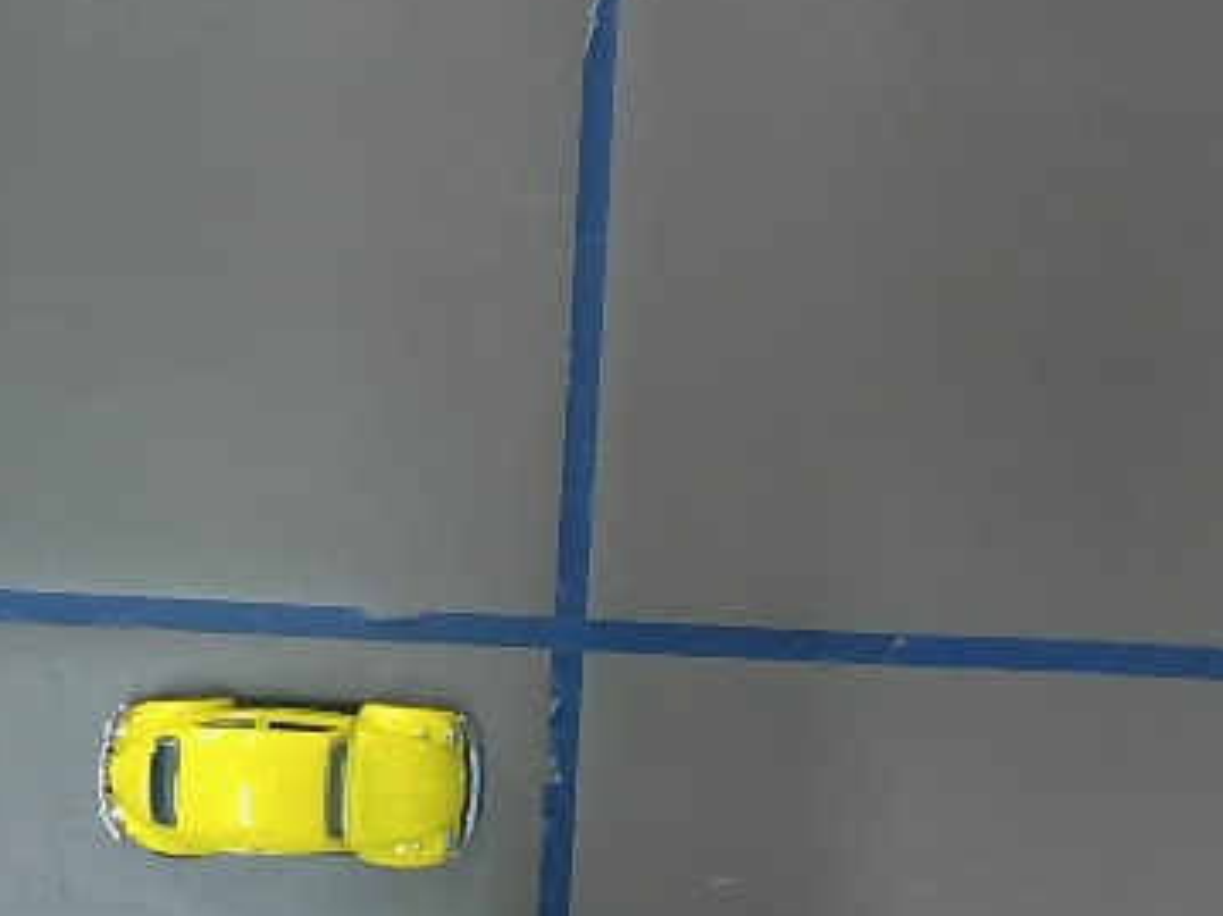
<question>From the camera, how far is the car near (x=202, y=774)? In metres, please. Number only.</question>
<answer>0.462</answer>
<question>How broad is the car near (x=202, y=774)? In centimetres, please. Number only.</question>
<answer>4.4</answer>
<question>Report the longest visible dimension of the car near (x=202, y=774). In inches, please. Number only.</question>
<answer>4.6</answer>
